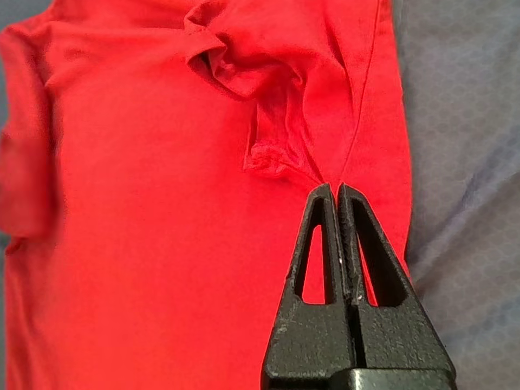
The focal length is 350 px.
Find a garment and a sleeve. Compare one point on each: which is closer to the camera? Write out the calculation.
Garment: pixel (199, 107), depth ≈ 28.2 cm
Sleeve: pixel (15, 205), depth ≈ 33.3 cm
Compare the depths: 28.2 < 33.3
Closer: garment
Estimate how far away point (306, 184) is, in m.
0.23
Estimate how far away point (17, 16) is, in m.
0.36
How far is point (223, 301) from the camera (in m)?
0.26
